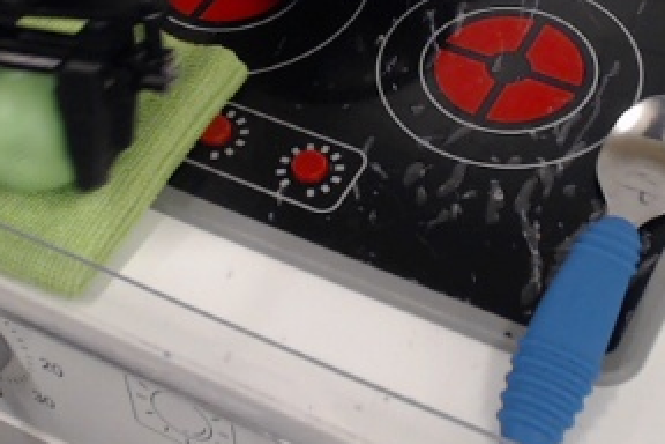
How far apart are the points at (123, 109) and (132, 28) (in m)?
0.03
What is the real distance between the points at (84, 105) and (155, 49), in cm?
2.6
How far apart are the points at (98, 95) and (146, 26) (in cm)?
2.5
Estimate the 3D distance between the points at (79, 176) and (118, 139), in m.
0.02
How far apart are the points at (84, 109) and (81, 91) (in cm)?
0.7
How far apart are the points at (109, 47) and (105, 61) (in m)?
0.005
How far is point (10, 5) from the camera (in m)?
0.39
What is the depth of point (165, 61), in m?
0.40
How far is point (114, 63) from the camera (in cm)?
40.2
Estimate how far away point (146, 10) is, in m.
0.39
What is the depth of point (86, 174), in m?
0.42
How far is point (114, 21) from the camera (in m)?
0.41
